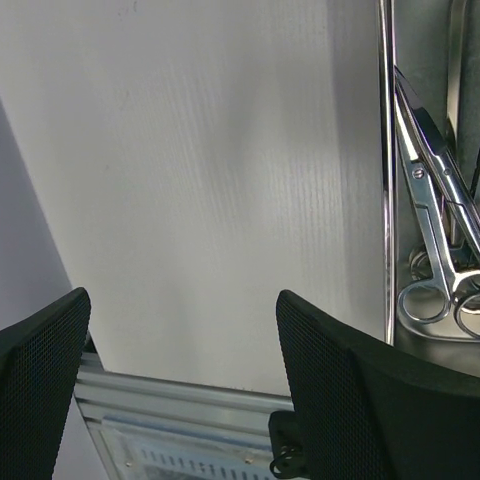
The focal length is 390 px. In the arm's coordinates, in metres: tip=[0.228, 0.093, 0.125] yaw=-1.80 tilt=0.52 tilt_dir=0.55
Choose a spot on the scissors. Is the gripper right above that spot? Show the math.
Scissors: pixel (431, 169)
Going straight down, the gripper lands at: (254, 192)
Error right in the image ≈ 0.091 m
Error up in the image ≈ 0.028 m
Image right, in the arm's axes = (cos(yaw), sin(yaw)) = (cos(-1.80), sin(-1.80)) = (-0.227, -0.974)
Image up, in the arm's axes = (-sin(yaw), cos(yaw)) = (0.974, -0.227)
Move = error right × image right + error up × image up = 0.091 × (-0.227, -0.974) + 0.028 × (0.974, -0.227) = (0.007, -0.095) m
New position = tip + move = (0.228, 0.093) + (0.007, -0.095) = (0.235, -0.002) m
Distance to move = √(0.007² + (-0.095)²) = 0.095 m
Lined up (within 0.02 m)? 0.095 ≥ 0.02, so no
